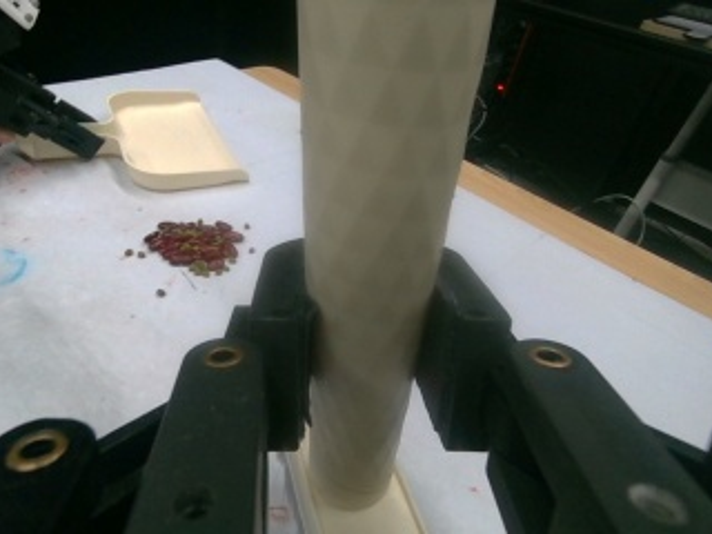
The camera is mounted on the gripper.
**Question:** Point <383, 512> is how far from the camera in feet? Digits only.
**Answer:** 0.5

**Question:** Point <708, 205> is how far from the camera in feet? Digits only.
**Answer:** 4.8

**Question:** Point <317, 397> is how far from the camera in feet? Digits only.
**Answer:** 0.3

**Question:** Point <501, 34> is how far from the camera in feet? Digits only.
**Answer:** 6.2

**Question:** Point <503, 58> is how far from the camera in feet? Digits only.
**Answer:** 6.3

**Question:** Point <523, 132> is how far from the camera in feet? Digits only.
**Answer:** 6.4

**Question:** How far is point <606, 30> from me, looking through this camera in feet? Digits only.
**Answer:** 3.3

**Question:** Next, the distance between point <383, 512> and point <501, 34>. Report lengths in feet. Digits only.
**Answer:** 6.8

